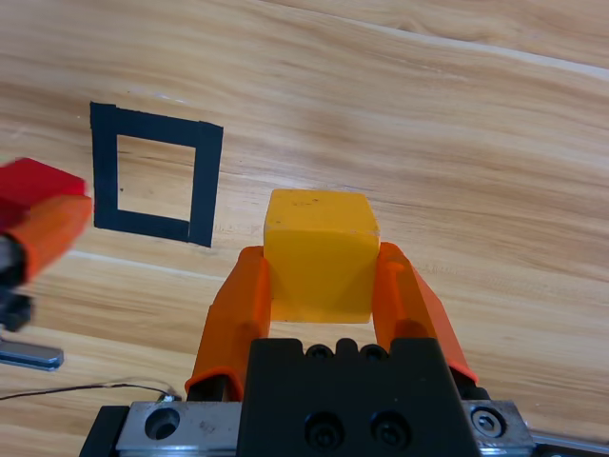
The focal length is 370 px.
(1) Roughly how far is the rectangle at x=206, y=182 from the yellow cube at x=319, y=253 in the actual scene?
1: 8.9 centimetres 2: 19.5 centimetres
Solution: 2: 19.5 centimetres
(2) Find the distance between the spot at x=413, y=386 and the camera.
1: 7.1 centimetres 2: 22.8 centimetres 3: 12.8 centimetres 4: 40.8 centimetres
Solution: 1: 7.1 centimetres
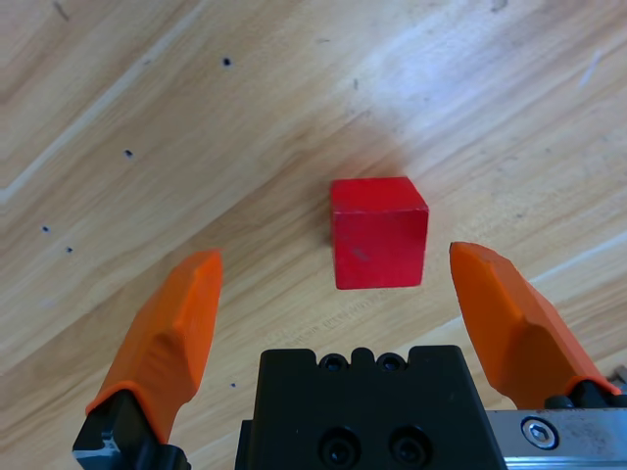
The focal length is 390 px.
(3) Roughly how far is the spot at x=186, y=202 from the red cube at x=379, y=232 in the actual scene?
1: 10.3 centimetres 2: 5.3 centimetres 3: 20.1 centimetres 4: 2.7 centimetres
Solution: 1: 10.3 centimetres
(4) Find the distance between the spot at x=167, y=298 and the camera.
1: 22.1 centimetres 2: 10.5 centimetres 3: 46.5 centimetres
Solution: 2: 10.5 centimetres
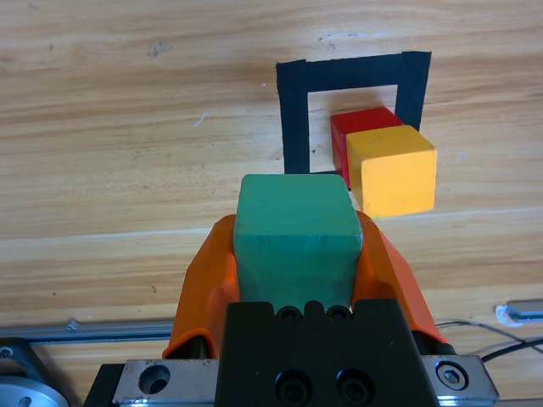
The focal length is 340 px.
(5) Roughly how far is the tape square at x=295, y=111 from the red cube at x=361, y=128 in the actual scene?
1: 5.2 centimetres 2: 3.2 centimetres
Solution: 1: 5.2 centimetres
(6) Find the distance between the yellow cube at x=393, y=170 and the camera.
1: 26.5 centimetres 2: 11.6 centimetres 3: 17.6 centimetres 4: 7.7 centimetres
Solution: 3: 17.6 centimetres
